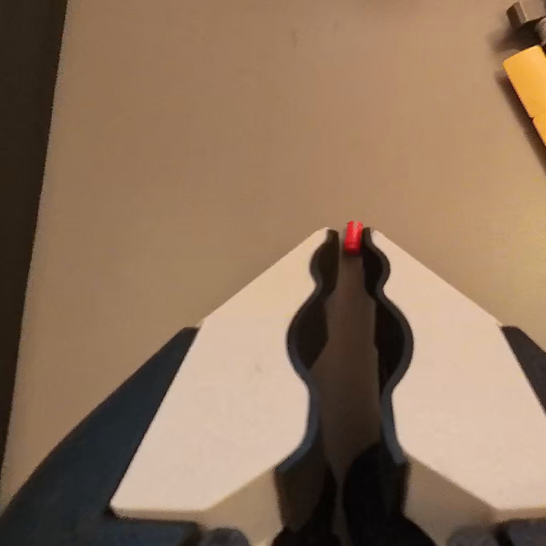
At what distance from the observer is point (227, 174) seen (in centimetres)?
16.5

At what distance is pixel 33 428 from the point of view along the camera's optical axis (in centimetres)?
14.9

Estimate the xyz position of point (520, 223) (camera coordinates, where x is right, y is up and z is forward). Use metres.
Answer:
(0.083, 0.016, 0.148)

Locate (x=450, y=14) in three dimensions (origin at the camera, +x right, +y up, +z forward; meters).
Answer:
(0.068, 0.096, 0.172)

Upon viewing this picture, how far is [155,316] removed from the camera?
0.154 meters

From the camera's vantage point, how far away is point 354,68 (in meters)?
0.171

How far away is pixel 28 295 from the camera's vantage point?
0.161 metres

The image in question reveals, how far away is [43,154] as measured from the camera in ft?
0.567

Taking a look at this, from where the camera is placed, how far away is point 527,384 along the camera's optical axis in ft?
0.247

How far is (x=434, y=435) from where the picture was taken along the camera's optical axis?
0.228ft

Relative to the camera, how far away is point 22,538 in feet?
0.217
